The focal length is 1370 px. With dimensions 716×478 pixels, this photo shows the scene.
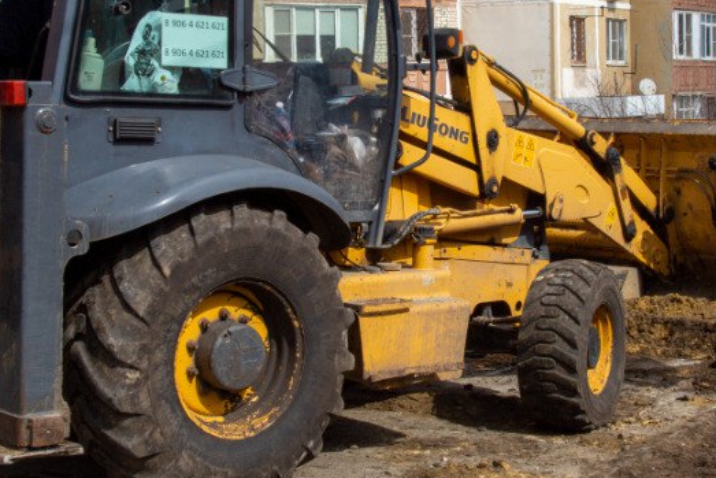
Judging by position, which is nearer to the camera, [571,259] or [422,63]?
[422,63]

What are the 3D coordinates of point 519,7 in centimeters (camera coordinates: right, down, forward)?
(479, -686, 4009)

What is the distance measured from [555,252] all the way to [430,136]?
2441 mm

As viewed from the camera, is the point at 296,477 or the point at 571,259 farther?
the point at 571,259

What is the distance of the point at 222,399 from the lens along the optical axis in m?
6.00

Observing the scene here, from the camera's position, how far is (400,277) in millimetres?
6931

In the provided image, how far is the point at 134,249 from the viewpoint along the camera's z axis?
567 centimetres

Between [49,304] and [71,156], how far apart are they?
62cm

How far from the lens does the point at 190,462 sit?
228 inches

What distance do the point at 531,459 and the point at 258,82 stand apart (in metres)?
2.51

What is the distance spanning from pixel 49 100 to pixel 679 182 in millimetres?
5805

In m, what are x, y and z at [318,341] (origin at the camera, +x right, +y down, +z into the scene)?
(-0.18, 0.46, 6.19)

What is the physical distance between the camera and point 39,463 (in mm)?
6840

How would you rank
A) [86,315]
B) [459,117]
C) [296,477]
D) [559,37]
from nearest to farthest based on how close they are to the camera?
[86,315] → [296,477] → [459,117] → [559,37]

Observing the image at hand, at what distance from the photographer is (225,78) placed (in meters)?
6.11

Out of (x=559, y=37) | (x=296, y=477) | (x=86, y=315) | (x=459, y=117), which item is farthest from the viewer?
(x=559, y=37)

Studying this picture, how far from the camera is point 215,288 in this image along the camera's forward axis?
5815 millimetres

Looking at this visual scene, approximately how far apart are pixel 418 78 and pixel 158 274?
241 centimetres

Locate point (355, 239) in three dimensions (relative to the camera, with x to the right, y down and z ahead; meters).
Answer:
(-0.01, 0.00, 6.96)

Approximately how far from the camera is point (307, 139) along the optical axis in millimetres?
6643

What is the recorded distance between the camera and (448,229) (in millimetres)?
7753

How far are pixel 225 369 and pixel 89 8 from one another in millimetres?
1620

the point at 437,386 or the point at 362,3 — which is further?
the point at 437,386
